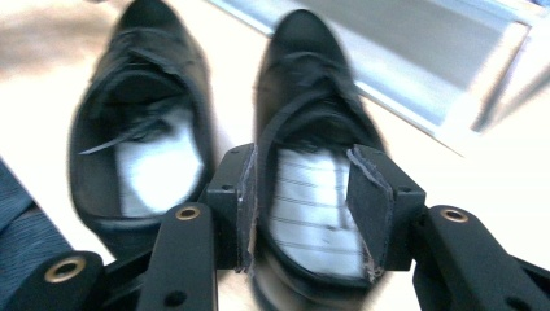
Input: For this image, determine the depth of the point at <209, 82>. Report lengths in centimetres. Number only.
Output: 29.3
Input: What's nearer the camera in this picture, the point at <428, 165> or the point at <371, 65>?
Output: point at <428, 165>
Input: Give me the direct distance from the point at <538, 118> to the point at <462, 60>. Report lengths in centimetres. Number only.
Output: 9.9
